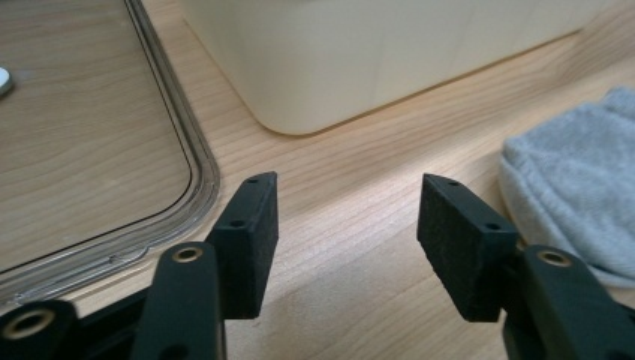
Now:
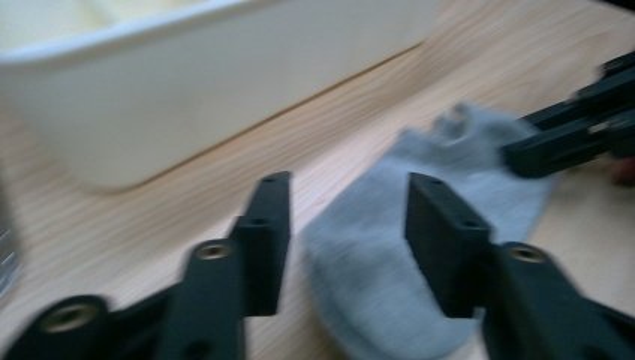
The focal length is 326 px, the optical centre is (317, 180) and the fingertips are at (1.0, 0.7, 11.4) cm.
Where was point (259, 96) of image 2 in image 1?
[432, 61]
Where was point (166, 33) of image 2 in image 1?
out of view
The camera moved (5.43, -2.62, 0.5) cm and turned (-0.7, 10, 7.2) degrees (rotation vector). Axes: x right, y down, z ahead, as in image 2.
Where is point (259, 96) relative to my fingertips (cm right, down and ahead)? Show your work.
Match in image 1: (432, 61)
Lens distortion: small
Without the rotation = (432, 61) rotated by (0.7, -10, -7.2) degrees = (356, 52)
Parallax in x = 356 - 259 = 97 px
Pixels from centre = 356 - 317 = 39 px
Depth = (focal length × move right - pixels from centre × move ahead) / parallax = (326 × 5.43 - 39 × 0.5) / 97 = (1770.18 - 19.5) / 97 = 1750.68 / 97 = 18.0 cm
Right of the camera = (x - centre x) × depth / focal length = (259 - 317) × 18.0 / 326 = -3.2 cm
Down from the camera = (y - centre y) × depth / focal length = (96 - 180) × 18.0 / 326 = -4.6 cm
From the fingertips = (right, down, depth) - fingertips = (-3.2, -4.6, 18.0) - (1.0, 0.7, 11.4) = (-4.2, -5.3, 6.6) cm
Between the fingers? no
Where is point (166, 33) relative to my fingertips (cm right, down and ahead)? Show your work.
Match in image 1: out of view, so can't triangulate
Depth by eye ≈ 12.1 cm
Right of the camera = (x - centre x) × depth / focal length = (166 - 317) × 12.1 / 326 = -5.6 cm
Down from the camera = (y - centre y) × depth / focal length = (33 - 180) × 12.1 / 326 = -5.5 cm
From the fingertips = (right, down, depth) - fingertips = (-5.6, -5.5, 12.1) - (1.0, 0.7, 11.4) = (-6.6, -6.2, 0.7) cm
Between the fingers? no
